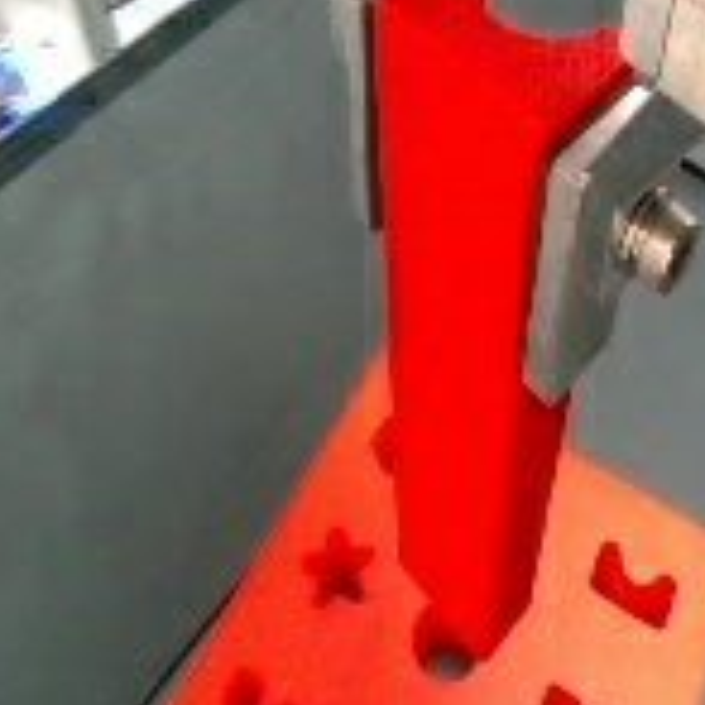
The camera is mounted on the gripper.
1. Depth order question: does point (170, 26) come after point (299, 645) going away from the camera?
1. Yes
2. No
1. Yes
2. Which is the far one, point (395, 587) or point (505, 486)?
1. point (505, 486)
2. point (395, 587)
2. point (395, 587)
3. What's the z-distance of point (93, 472) from the camera?
1. 203 millimetres
2. 419 millimetres
2. 419 millimetres
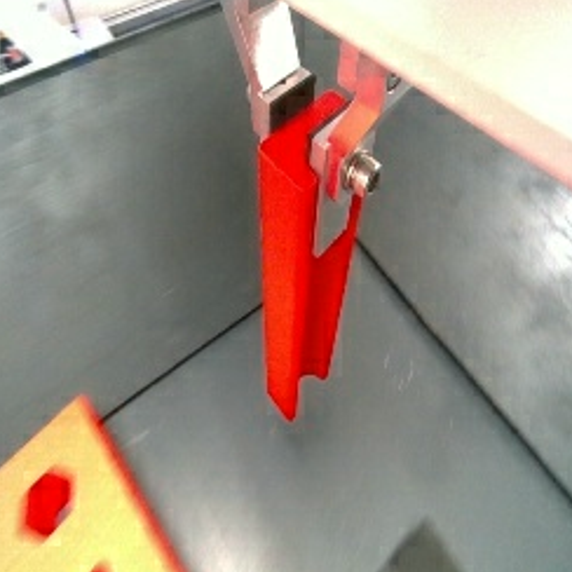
4. Depth order question: does point (385, 195) come after point (134, 270) going away from the camera?
1. No
2. Yes
2. Yes
5. Which is the far one, point (266, 420) or point (118, 462)?
1. point (118, 462)
2. point (266, 420)
2. point (266, 420)
6. What's the z-distance of point (425, 230) from the camera?
1. 1268 millimetres
2. 208 millimetres
3. 695 millimetres
4. 380 millimetres
4. 380 millimetres
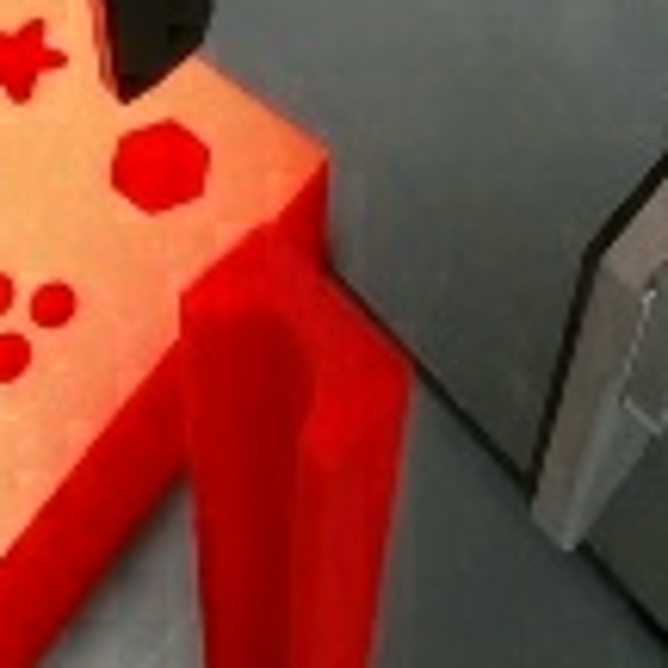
7. Depth order question: does point (374, 269) come after point (120, 646) going away from the camera?
1. No
2. Yes
2. Yes
8. What's the z-distance of point (386, 318) from the camera?
1. 131 millimetres
2. 360 millimetres
3. 218 millimetres
4. 596 millimetres
2. 360 millimetres
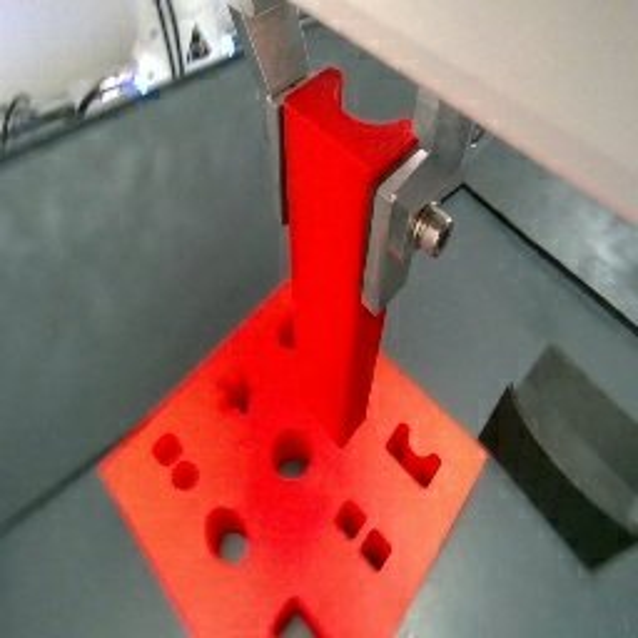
9. Depth order question: does point (492, 357) come after point (285, 118) going away from the camera?
1. Yes
2. No
1. Yes
10. What's the z-distance of point (275, 250) from the camera?
1. 233 millimetres
2. 841 millimetres
3. 1600 millimetres
4. 442 millimetres
4. 442 millimetres
